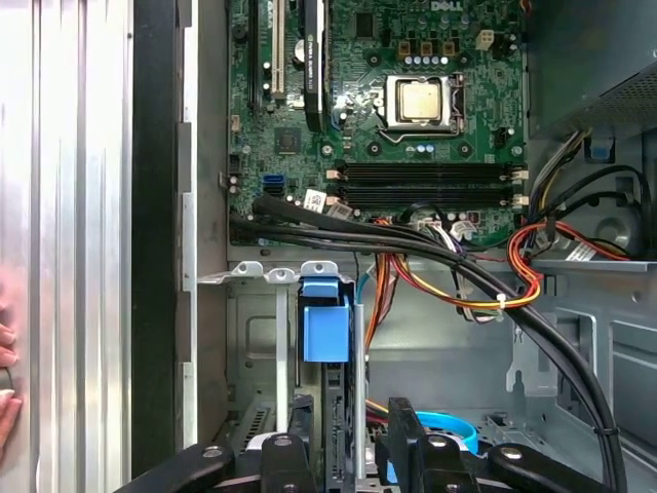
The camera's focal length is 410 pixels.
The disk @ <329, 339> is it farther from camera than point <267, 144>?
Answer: no
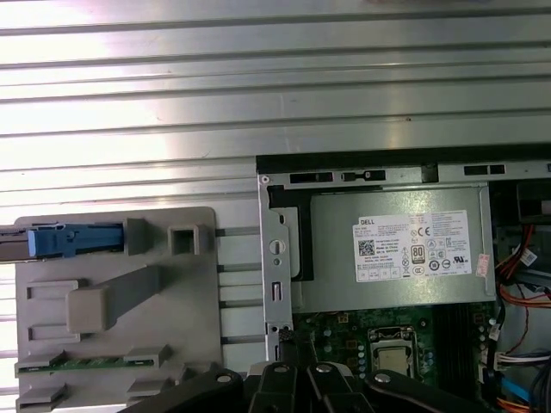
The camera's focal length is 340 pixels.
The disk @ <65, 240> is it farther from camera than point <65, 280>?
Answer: no
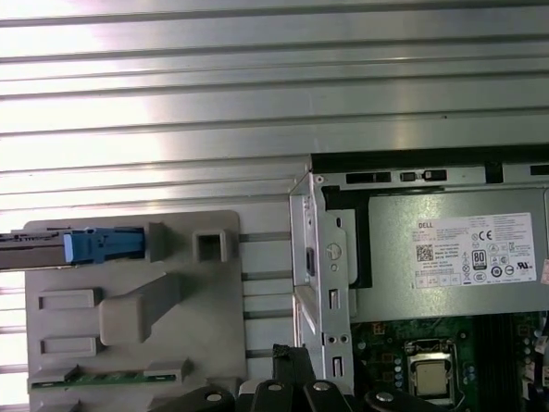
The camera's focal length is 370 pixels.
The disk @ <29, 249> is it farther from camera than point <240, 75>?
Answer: no
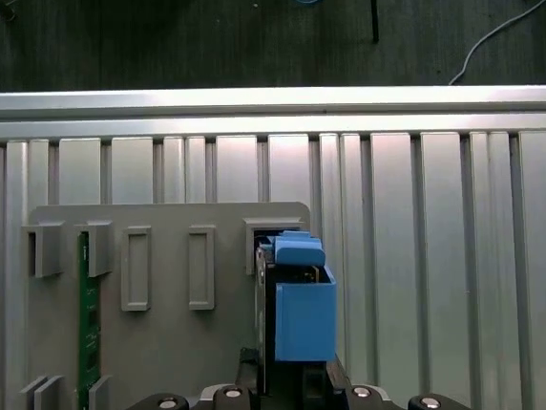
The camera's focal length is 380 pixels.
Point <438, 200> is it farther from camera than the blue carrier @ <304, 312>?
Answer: yes
